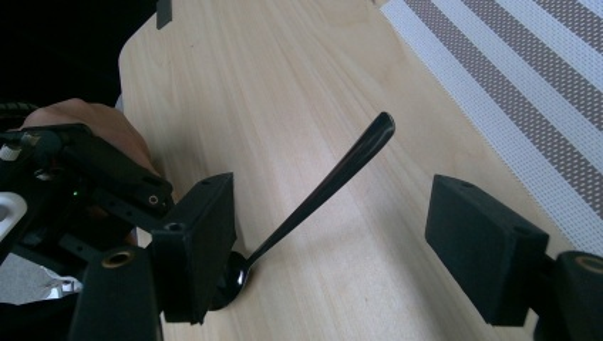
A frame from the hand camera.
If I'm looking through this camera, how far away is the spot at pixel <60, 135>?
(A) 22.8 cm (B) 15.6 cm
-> (B) 15.6 cm
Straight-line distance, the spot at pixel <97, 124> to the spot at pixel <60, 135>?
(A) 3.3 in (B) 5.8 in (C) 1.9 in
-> (C) 1.9 in
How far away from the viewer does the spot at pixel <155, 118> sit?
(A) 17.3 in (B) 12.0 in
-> (B) 12.0 in
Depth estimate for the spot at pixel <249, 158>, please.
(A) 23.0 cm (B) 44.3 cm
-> (A) 23.0 cm
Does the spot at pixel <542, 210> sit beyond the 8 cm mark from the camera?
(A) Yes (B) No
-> (A) Yes
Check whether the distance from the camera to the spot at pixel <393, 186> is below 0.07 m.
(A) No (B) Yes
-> (A) No
